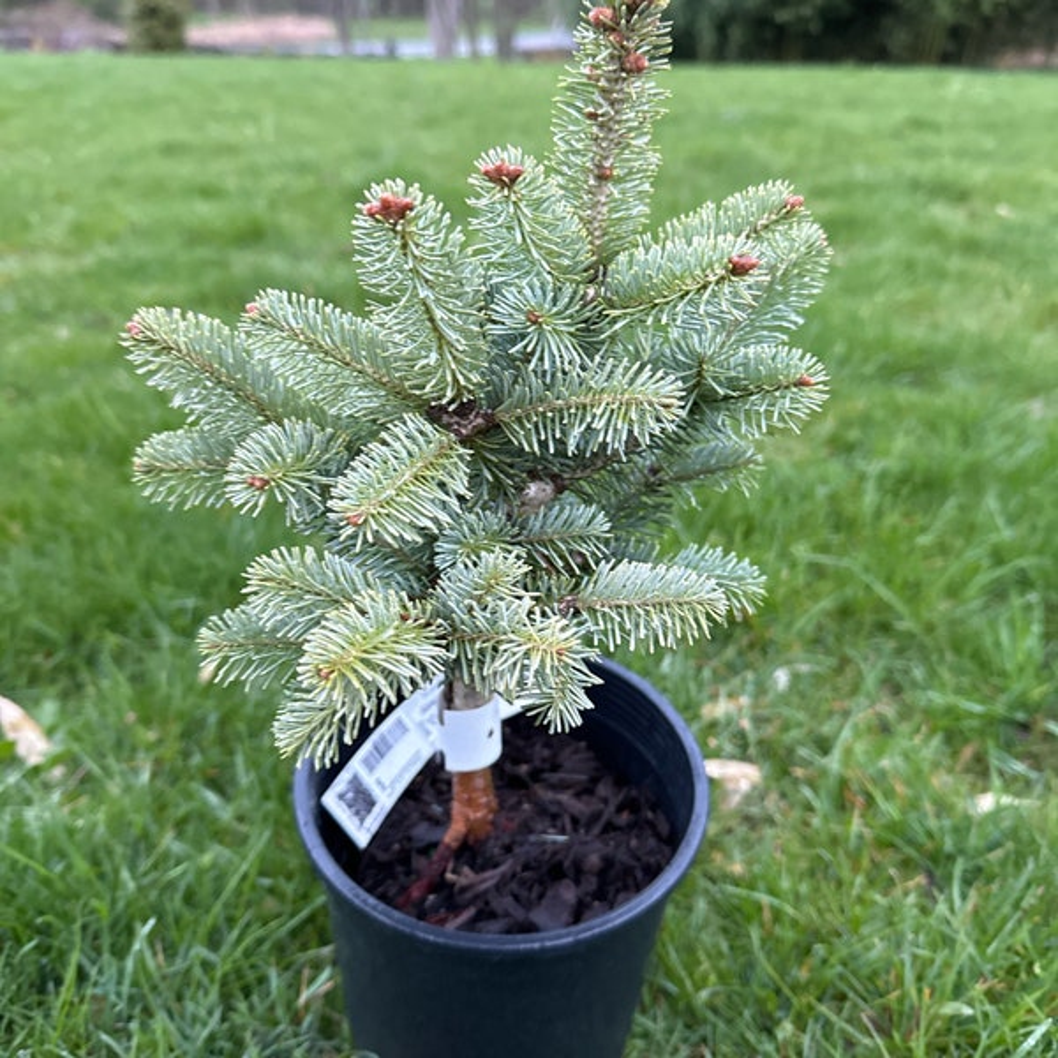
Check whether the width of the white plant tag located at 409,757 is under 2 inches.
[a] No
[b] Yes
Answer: b
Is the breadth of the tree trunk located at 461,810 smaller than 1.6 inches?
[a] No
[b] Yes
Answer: b
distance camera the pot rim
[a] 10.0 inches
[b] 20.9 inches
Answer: b
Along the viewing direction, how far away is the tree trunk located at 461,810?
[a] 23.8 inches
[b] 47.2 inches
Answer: a
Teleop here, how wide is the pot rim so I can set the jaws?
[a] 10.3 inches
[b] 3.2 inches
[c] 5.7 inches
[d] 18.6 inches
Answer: c
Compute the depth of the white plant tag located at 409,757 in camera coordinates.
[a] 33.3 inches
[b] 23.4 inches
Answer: b
